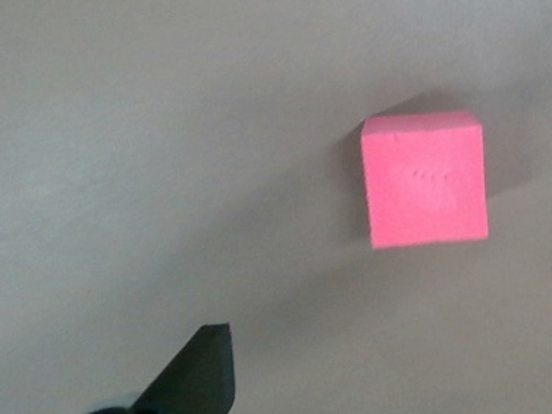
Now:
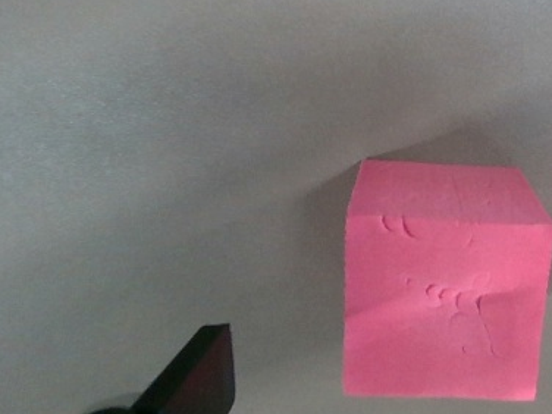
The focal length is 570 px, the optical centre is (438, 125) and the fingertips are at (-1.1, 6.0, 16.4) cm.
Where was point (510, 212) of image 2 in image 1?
[457, 123]
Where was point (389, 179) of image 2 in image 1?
[385, 121]
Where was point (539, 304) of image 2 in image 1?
[480, 174]
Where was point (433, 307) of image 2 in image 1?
[419, 184]
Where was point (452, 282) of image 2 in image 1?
[428, 168]
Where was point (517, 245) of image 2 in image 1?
[462, 140]
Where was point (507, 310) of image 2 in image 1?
[462, 180]
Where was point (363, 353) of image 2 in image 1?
[381, 218]
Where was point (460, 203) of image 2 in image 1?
[428, 124]
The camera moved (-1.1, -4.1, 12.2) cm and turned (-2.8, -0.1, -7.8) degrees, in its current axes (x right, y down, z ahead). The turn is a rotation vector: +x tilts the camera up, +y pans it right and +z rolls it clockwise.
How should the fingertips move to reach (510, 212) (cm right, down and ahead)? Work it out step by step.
Match in image 1: (457, 123)
Lens distortion: small
Corrected for the turn = (457, 123) rotated by (2.8, 0.1, 7.8) degrees = (460, 98)
Disparity in y = 98 - 212 = -114 px
Pixels from centre = 98 - 125 = -27 px
Depth = (focal length * move down - pixels from centre * move ahead) / disparity = (570 * (-4.1) - (-27) * 12.2) / (-114) = (-2337 - (-329.4)) / (-114) = -2007.6 / (-114) = 17.6 cm
Right of the camera = (x - centre x) * depth / focal length = (510 - 438) * 17.6 / 570 = 2.2 cm
Down from the camera = (y - centre y) * depth / focal length = (212 - 125) * 17.6 / 570 = 2.7 cm
Offset = (right, down, depth) - fingertips = (2.2, 2.7, 17.6) - (-1.1, 6.0, 16.4) = (3.3, -3.3, 1.2) cm
Is that point where the fingertips would close? no
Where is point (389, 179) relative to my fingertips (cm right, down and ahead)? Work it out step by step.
Match in image 1: (385, 121)
Lens distortion: small
Corrected for the turn = (385, 121) rotated by (2.8, 0.1, 7.8) degrees = (389, 86)
Disparity in y = 86 - 179 = -93 px
Pixels from centre = 86 - 125 = -39 px
Depth = (focal length * move down - pixels from centre * move ahead) / disparity = (570 * (-4.1) - (-39) * 12.2) / (-93) = (-2337 - (-475.8)) / (-93) = -1861.2 / (-93) = 20.0 cm
Right of the camera = (x - centre x) * depth / focal length = (389 - 438) * 20.0 / 570 = -1.7 cm
Down from the camera = (y - centre y) * depth / focal length = (179 - 125) * 20.0 / 570 = 1.9 cm
Offset = (right, down, depth) - fingertips = (-1.7, 1.9, 20.0) - (-1.1, 6.0, 16.4) = (-0.6, -4.1, 3.6) cm
Is that point where the fingertips would close? no
